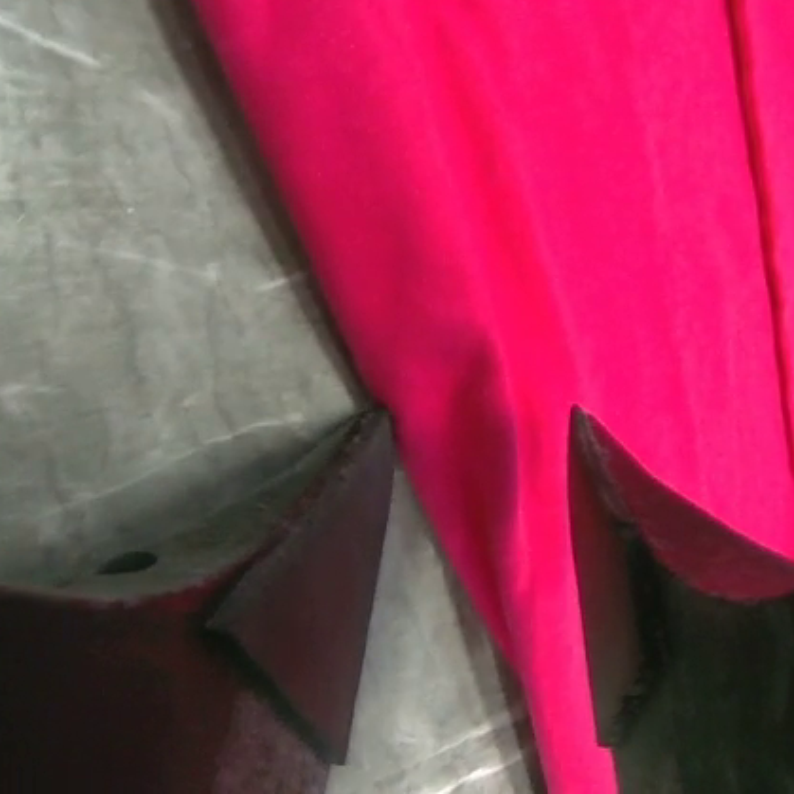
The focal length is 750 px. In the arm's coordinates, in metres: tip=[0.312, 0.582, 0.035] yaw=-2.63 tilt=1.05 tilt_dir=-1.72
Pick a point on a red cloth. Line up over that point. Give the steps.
Red cloth: at (556, 112)
Where the gripper would land: (462, 424)
Offset right in the image: about 0.038 m
Offset up in the image: about 0.067 m
Image right, in the arm's axes = (cos(yaw), sin(yaw)) = (cos(-2.63), sin(-2.63)) = (-0.872, -0.490)
Image up, in the arm's axes = (-sin(yaw), cos(yaw)) = (0.490, -0.872)
Move = offset right * image right + offset up * image up = 0.038 * (-0.872, -0.490) + 0.067 * (0.490, -0.872) = (0.000, -0.077) m
Target = tip + move = (0.312, 0.582) + (0.000, -0.077) = (0.312, 0.505) m
Length of the move = sqrt(0.000^2 + (-0.077)^2) = 0.077 m
Lined up before the move (within 0.02 m)? 0.077 >= 0.02, so no
